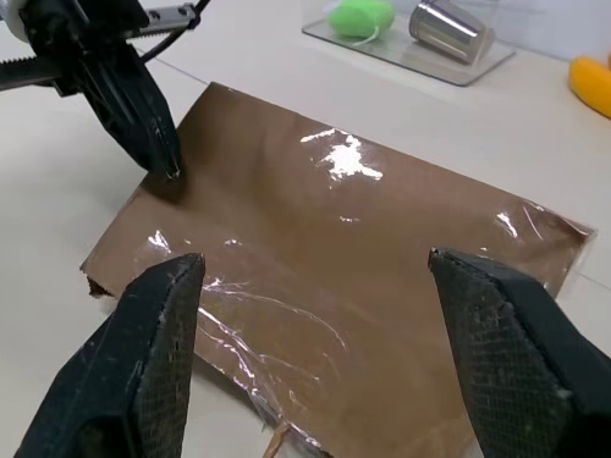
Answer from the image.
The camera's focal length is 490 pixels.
> What is the true length of the metal cup at pixel x=440, y=25, not its size in pixels, in inches?
Approx. 4.0 inches
> Let me know the depth of the green ball at pixel x=362, y=16. (Unit: inches)
Approx. 23.5 inches
